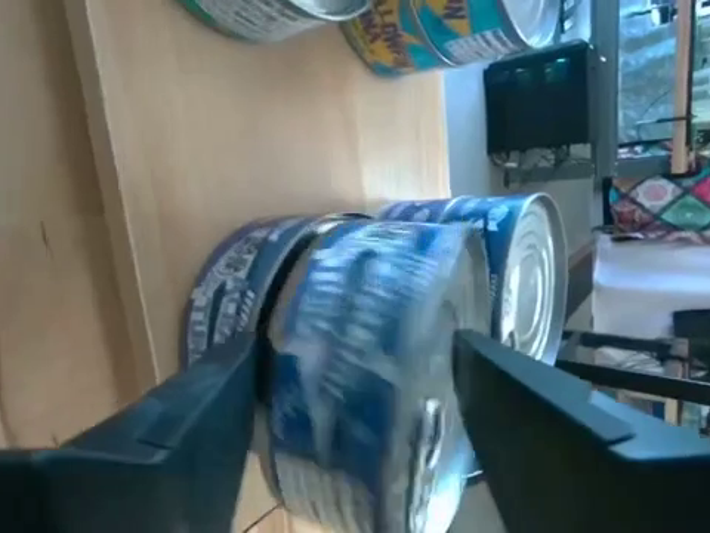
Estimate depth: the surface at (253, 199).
6.4 in
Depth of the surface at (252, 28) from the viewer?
5.8 in
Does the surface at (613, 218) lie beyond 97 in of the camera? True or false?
true
